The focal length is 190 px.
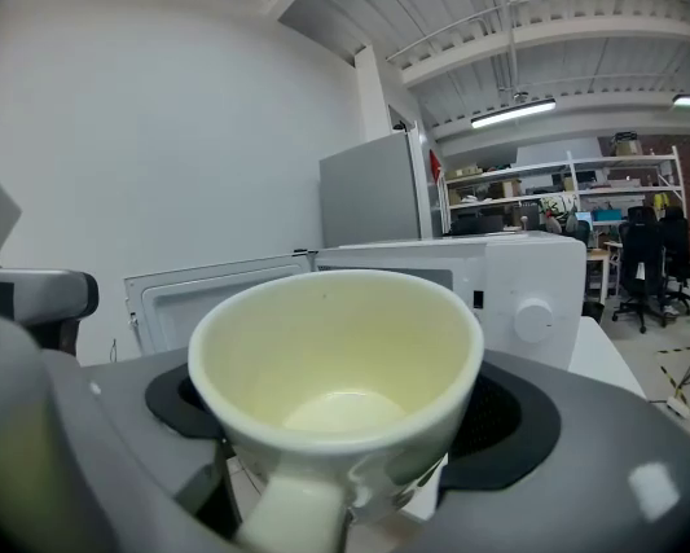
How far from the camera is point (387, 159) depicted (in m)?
0.73

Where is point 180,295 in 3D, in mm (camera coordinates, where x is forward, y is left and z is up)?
(263, 264, -39)

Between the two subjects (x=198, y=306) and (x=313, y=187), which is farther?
(x=313, y=187)

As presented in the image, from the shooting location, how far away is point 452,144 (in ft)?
8.97

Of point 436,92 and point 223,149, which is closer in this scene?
point 223,149

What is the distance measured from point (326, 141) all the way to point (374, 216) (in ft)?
2.29

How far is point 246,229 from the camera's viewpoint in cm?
79.4

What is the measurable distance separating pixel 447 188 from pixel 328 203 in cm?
266.0

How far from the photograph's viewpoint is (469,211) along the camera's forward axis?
9.842ft

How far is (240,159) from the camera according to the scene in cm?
73.1

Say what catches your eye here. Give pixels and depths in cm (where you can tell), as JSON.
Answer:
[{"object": "white microwave", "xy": [500, 285], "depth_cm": 15.8}, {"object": "pale yellow cup", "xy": [337, 387]}]

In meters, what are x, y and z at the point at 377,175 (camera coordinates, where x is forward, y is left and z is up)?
(0.772, -0.143, 0.437)

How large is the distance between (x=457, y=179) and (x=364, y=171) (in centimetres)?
252.2

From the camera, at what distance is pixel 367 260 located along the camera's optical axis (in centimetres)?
31.5

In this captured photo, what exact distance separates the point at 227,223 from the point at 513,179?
3.59 meters

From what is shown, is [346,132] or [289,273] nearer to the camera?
[289,273]

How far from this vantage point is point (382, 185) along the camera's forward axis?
2.531ft

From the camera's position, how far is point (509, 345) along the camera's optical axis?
160mm
